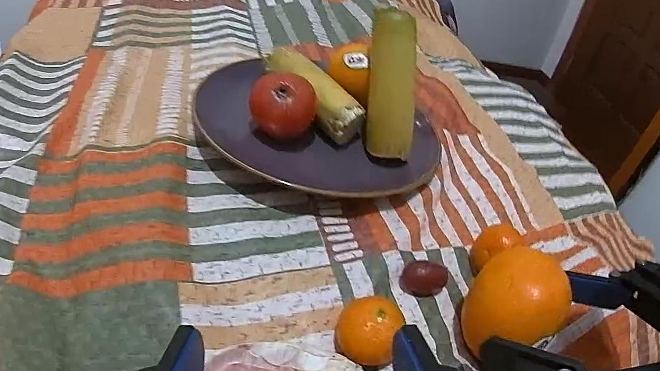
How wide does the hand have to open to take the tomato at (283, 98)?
That'd be about 4.5 centimetres.
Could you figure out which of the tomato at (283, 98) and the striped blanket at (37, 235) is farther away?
It's the tomato.
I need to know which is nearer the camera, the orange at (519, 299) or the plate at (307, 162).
The orange, I think.
